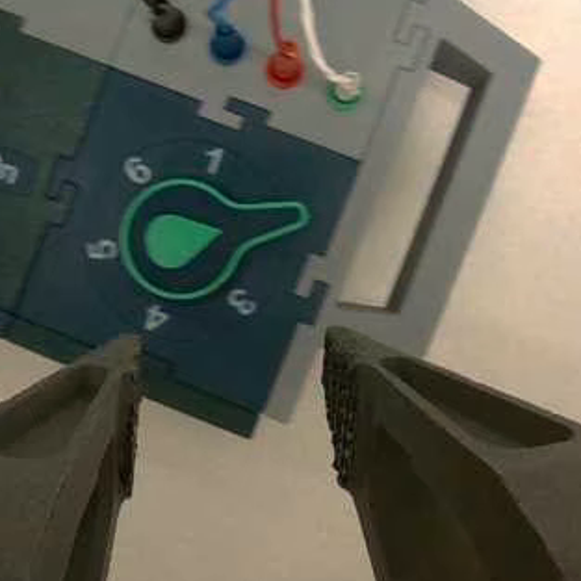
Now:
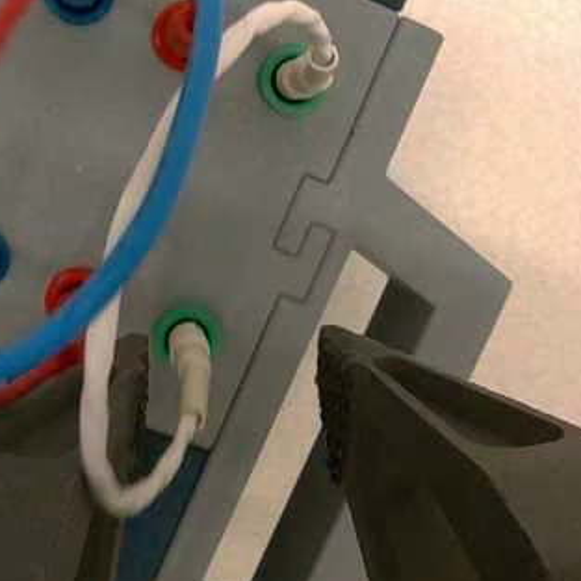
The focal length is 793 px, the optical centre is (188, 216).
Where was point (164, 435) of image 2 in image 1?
[330, 150]
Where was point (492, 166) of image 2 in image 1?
[550, 60]
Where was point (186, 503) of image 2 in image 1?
[347, 194]
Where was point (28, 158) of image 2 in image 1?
out of view
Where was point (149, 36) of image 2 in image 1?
out of view
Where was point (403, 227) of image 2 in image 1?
[470, 26]
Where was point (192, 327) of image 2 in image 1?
[348, 83]
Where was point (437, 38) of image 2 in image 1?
out of view
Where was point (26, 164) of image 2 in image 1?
out of view
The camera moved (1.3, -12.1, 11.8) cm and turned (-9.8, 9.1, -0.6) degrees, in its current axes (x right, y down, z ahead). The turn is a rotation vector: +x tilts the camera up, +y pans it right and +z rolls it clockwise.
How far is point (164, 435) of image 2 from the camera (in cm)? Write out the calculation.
In image 1: (330, 150)
Lens distortion: small
With the camera's turn undone = (330, 150) rotated by (9.8, -9.1, 0.6) degrees = (206, 13)
Parallax in y = 13 - 435 = -422 px
Pixels from centre = 13 - 216 = -203 px
Depth = (focal length * move down - pixels from centre * move ahead) / parallax = (793 * (-12.1) - (-203) * 11.8) / (-422) = (-9595.3 - (-2395.4)) / (-422) = -7199.9 / (-422) = 17.1 cm
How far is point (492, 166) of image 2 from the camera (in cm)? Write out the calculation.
In image 1: (550, 60)
Lens distortion: small
With the camera's turn undone = (550, 60) rotated by (9.8, -9.1, 0.6) degrees = (422, -70)
Parallax in y = -70 - 166 = -236 px
Pixels from centre = -70 - 216 = -286 px
Depth = (focal length * move down - pixels from centre * move ahead) / parallax = (793 * (-12.1) - (-286) * 11.8) / (-236) = (-9595.3 - (-3374.8)) / (-236) = -6220.5 / (-236) = 26.4 cm
